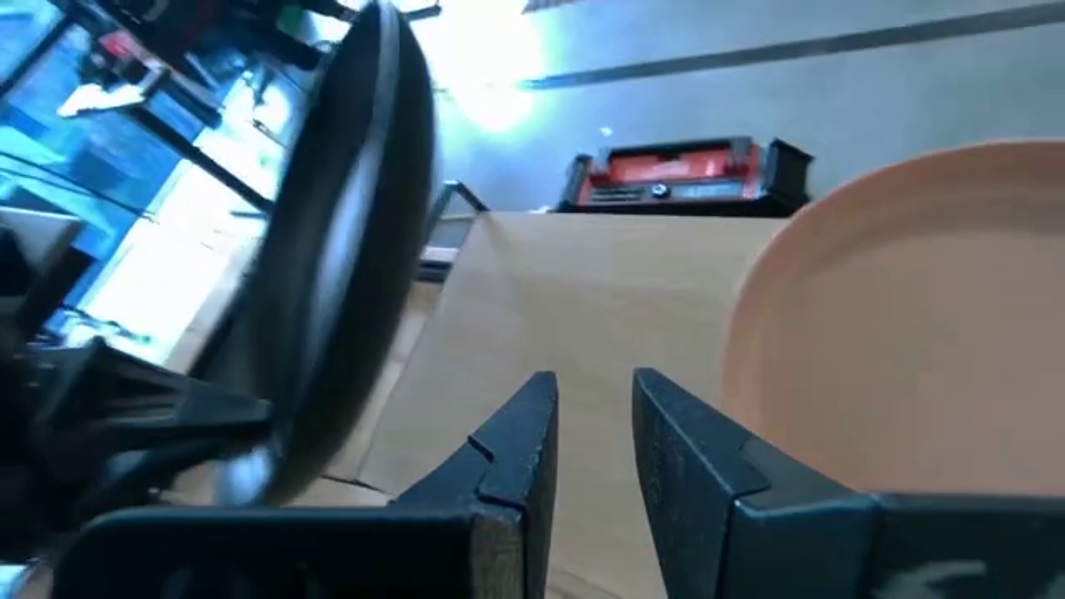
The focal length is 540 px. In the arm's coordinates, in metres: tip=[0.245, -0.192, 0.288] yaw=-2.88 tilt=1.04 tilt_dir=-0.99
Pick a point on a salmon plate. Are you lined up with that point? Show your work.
Salmon plate: at (932, 333)
Where the gripper would land if it went straight down: (742, 529)
Offset right in the image ≈ 0.091 m
Offset up in the image ≈ 0.069 m
Image right, in the arm's axes = (cos(yaw), sin(yaw)) = (cos(-2.88), sin(-2.88)) = (-0.966, -0.259)
Image up, in the arm's axes = (-sin(yaw), cos(yaw)) = (0.259, -0.966)
Move = offset right · image right + offset up · image up = 0.091 · (-0.966, -0.259) + 0.069 · (0.259, -0.966) = (-0.070, -0.090) m
New position = tip + move = (0.245, -0.192) + (-0.070, -0.090) = (0.175, -0.282) m
Length of the move = √((-0.070)² + (-0.090)²) = 0.114 m
Lined up (within 0.02 m)? 0.114 ≥ 0.02, so no
